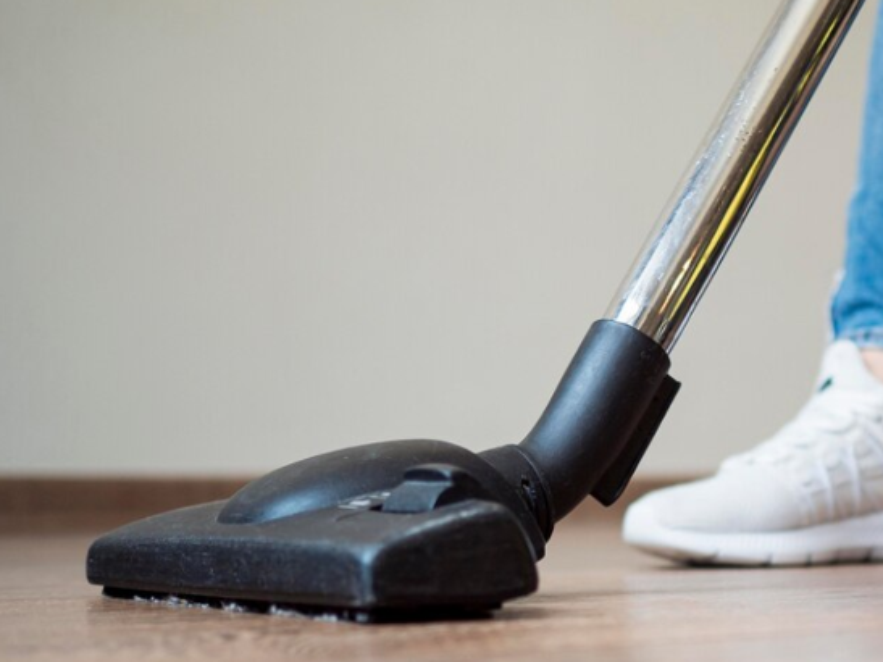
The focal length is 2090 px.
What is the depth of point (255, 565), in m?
1.025
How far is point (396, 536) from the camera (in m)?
0.976
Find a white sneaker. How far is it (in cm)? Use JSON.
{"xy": [835, 486], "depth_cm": 145.3}
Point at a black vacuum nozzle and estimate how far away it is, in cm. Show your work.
Position in the image: (407, 509)
Opposite edges: (107, 591), (659, 422)
Apparent span = √((659 − 107)² + (591 − 422)²) = 577 px
Actual span ≈ 29.0 cm
Distance = focal length × actual span ÷ apparent span = 2090 × 29.0 ÷ 577 = 105.0 cm
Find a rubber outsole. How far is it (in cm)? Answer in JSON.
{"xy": [835, 538], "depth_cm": 145.9}
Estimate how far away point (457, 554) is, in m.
0.989
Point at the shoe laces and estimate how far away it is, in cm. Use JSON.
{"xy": [830, 439], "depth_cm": 146.7}
